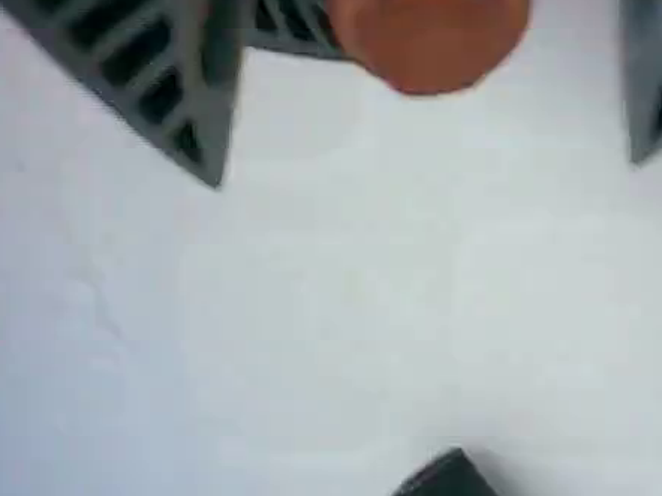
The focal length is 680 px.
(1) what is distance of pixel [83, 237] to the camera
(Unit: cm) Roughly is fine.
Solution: 25 centimetres
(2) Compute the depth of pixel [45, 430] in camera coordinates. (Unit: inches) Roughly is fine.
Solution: 9 inches
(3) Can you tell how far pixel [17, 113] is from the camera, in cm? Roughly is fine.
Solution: 25 centimetres
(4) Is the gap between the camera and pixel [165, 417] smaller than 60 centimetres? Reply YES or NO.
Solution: YES
